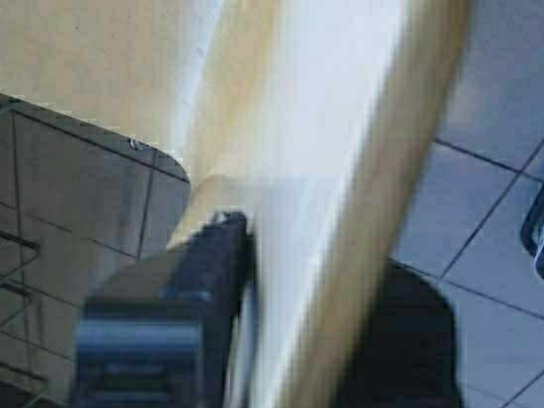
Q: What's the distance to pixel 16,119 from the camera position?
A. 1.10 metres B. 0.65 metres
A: A
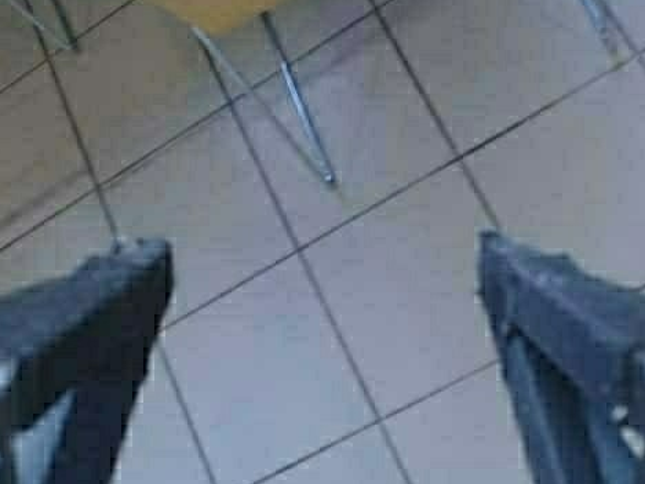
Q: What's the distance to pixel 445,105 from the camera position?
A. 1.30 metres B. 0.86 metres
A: A
